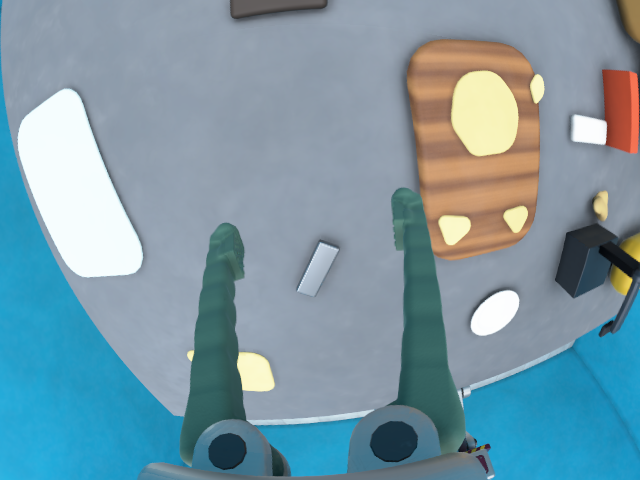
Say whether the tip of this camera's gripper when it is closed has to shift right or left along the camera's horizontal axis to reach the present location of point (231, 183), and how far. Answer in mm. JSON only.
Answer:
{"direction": "left", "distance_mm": 97}

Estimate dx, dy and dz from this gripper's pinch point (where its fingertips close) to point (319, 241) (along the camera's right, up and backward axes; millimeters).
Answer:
(3, -13, -149)

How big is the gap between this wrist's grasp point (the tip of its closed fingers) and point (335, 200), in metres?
0.140

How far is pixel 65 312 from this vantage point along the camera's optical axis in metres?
1.075

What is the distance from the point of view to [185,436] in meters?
0.050

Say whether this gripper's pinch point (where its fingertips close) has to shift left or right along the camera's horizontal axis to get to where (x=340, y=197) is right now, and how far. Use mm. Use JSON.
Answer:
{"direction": "right", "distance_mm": 26}

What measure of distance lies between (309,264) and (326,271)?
2.3cm

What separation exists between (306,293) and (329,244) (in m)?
0.076

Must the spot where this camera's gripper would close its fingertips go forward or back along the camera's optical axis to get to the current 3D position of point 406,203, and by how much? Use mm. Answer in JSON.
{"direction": "back", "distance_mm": 27}

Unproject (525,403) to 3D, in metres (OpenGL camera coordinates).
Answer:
(1.640, -1.305, -1.486)

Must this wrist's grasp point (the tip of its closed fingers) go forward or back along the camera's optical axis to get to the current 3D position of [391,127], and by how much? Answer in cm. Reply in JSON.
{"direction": "forward", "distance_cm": 9.8}

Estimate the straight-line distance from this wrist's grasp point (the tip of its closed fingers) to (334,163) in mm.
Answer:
137

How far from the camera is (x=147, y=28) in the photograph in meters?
0.205

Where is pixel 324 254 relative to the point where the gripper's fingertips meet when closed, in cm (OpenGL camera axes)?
(0.9, -2.9, -15.4)

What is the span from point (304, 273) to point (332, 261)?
0.039 metres

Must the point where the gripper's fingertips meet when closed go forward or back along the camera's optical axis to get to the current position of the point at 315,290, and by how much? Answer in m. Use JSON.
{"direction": "forward", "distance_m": 0.178}

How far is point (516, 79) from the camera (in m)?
0.220

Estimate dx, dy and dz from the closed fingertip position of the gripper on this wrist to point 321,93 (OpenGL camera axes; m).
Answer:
(0.005, 0.138, -0.082)

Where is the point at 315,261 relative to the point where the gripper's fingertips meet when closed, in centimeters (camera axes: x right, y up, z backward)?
(-0.2, -3.8, -15.8)

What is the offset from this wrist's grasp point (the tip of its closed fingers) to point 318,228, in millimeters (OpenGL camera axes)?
(1, 2, -150)
